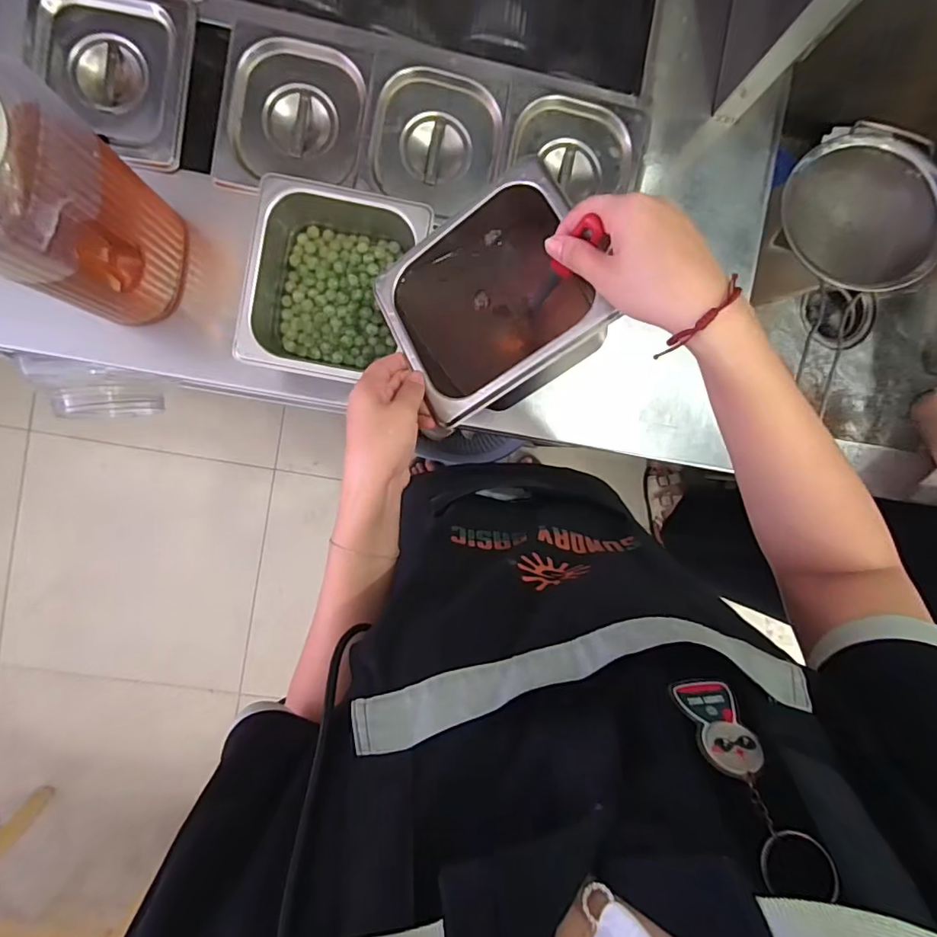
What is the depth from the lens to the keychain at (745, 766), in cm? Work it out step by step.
Edge pixels: (723, 682), (831, 902)
Physical span parallel to the image plane ≈ 9.9 cm
Span in the image = sqrt((831 - 723)^2 + (902 - 682)^2) = 245 px
Focal length ≈ 520 px
Distance = focal length * physical span / span in the image = 520 * 9.9 / 245 = 21.0 cm
